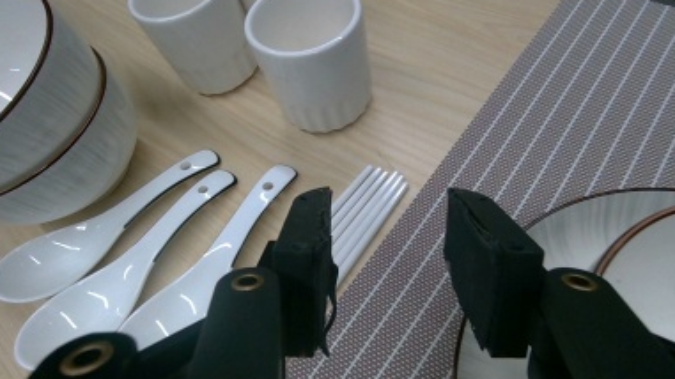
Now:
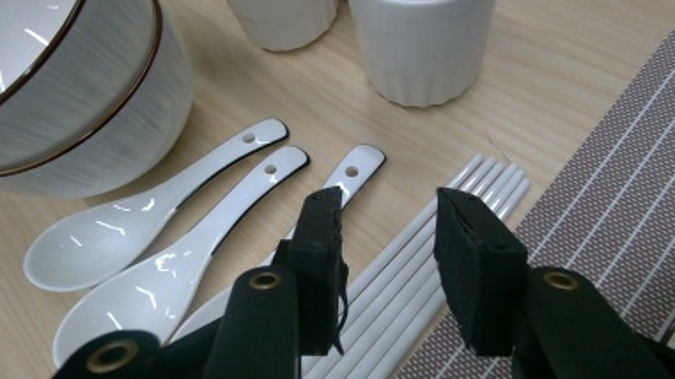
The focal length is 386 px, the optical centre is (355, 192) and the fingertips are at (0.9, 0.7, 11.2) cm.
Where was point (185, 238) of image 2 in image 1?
[131, 249]
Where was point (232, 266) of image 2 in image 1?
[171, 269]
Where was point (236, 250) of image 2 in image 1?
[174, 256]
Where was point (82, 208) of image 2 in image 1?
[40, 234]
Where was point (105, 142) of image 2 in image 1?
[60, 173]
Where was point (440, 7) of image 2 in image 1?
[321, 55]
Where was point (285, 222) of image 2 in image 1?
[216, 231]
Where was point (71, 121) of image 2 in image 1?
[31, 157]
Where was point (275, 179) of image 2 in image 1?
[207, 197]
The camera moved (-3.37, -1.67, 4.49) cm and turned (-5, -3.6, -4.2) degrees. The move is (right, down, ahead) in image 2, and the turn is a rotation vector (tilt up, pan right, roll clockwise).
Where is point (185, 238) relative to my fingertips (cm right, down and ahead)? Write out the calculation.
Same point in image 1: (131, 249)
Lens distortion: small
Without the rotation = (131, 249) rotated by (5, 3.6, 4.2) degrees = (162, 199)
Parallax in y = 199 - 238 = -39 px
Pixels from centre = 199 - 192 = 7 px
Depth = (focal length * move down - pixels from centre * move ahead) / parallax = (386 * (-1.67) - 7 * 4.49) / (-39) = (-644.62 - 31.43) / (-39) = -676.05 / (-39) = 17.3 cm
Right of the camera = (x - centre x) * depth / focal length = (185 - 355) * 17.3 / 386 = -7.6 cm
Down from the camera = (y - centre y) * depth / focal length = (238 - 192) * 17.3 / 386 = 2.1 cm
Offset = (right, down, depth) - fingertips = (-7.6, 2.1, 17.3) - (0.9, 0.7, 11.2) = (-8.5, 1.4, 6.1) cm
Between the fingers? no
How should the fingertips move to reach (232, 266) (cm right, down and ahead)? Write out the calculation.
Same point in image 1: (171, 269)
Lens distortion: small
Without the rotation = (171, 269) rotated by (5, 3.6, 4.2) degrees = (198, 221)
Parallax in y = 221 - 266 = -45 px
Pixels from centre = 221 - 192 = 29 px
Depth = (focal length * move down - pixels from centre * move ahead) / parallax = (386 * (-1.67) - 29 * 4.49) / (-45) = (-644.62 - 130.21) / (-45) = -774.83 / (-45) = 17.2 cm
Right of the camera = (x - centre x) * depth / focal length = (232 - 355) * 17.2 / 386 = -5.5 cm
Down from the camera = (y - centre y) * depth / focal length = (266 - 192) * 17.2 / 386 = 3.3 cm
Offset = (right, down, depth) - fingertips = (-5.5, 3.3, 17.2) - (0.9, 0.7, 11.2) = (-6.4, 2.6, 6.0) cm
Between the fingers? no
